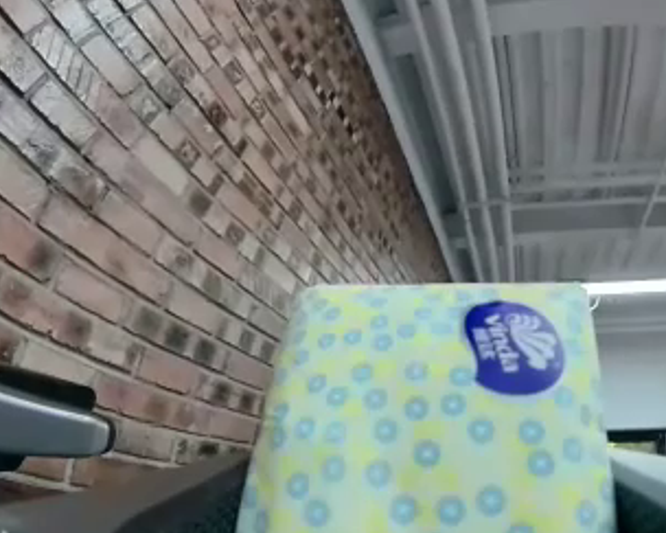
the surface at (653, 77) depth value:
1.27 m
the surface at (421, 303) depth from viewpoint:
0.08 m
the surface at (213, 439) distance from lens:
0.62 m
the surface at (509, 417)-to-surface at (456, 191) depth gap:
2.00 m
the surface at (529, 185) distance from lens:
2.19 m
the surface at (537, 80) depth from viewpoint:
1.67 m
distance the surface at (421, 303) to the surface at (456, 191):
2.18 m
